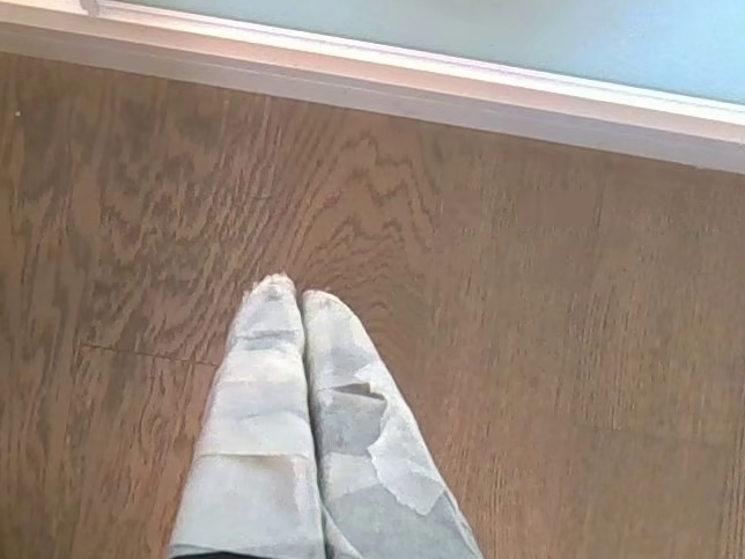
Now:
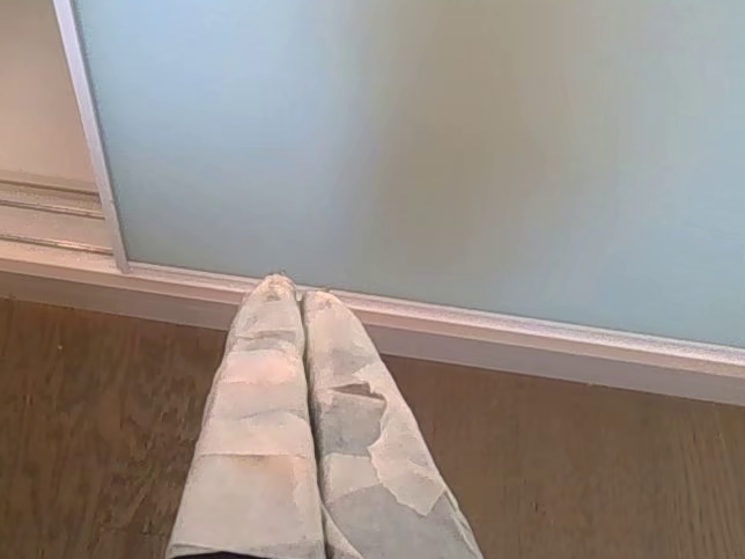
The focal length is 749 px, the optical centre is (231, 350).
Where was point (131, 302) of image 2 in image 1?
[107, 51]
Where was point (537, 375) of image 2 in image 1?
[635, 155]
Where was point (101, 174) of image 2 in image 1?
out of view
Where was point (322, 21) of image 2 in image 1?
out of view
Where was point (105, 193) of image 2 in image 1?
out of view
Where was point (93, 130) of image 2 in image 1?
out of view
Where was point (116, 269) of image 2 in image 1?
[79, 6]
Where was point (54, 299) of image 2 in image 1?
[5, 45]
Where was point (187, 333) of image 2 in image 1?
[183, 93]
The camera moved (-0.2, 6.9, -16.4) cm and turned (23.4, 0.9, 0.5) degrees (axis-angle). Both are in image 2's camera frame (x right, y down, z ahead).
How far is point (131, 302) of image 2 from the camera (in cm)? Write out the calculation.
Match in image 1: (107, 51)
Lens distortion: small
Corrected for the turn = (107, 51) rotated by (-23.4, -0.9, -0.5) degrees = (103, 372)
Shift in y = 372 − 302 = 70 px
Pixels from centre = 372 − 350 = 22 px
Depth = (focal length × move down − pixels from centre × move ahead) ÷ shift = (749 × 6.9 − 22 × (-16.4)) ÷ 70 = (5168.1 − (-360.8)) ÷ 70 = 5528.9 ÷ 70 = 79.0 cm
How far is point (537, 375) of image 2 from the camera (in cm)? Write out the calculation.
Match in image 1: (635, 155)
Lens distortion: small
Corrected for the turn = (635, 155) rotated by (-23.4, -0.9, -0.5) degrees = (611, 463)
Shift in y = 463 − 375 = 88 px
Pixels from centre = 463 − 350 = 113 px
Depth = (focal length × move down − pixels from centre × move ahead) ÷ shift = (749 × 6.9 − 113 × (-16.4)) ÷ 88 = (5168.1 − (-1853.2)) ÷ 88 = 7021.3 ÷ 88 = 79.8 cm
